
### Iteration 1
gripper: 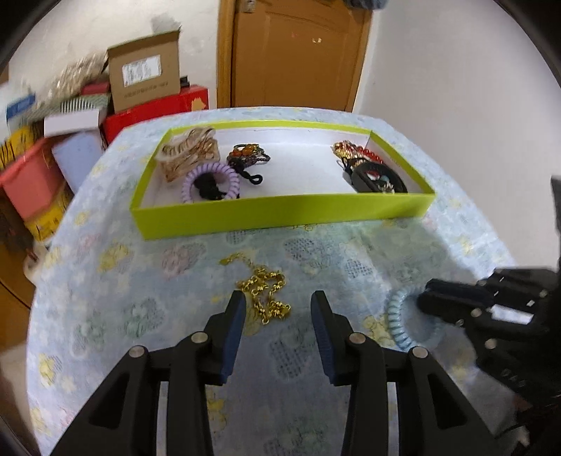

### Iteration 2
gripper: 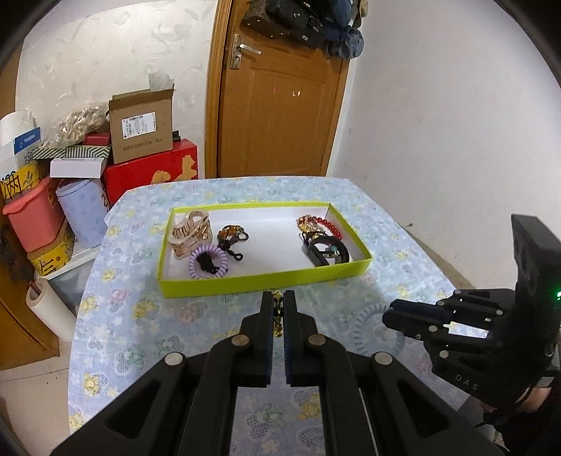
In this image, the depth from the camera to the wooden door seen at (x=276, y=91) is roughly 92 cm.
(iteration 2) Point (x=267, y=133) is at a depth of 106 cm.
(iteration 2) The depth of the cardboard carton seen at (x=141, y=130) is 59 cm.
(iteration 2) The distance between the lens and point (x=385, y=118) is 108 cm.
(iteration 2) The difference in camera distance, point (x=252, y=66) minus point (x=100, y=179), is 20 cm.
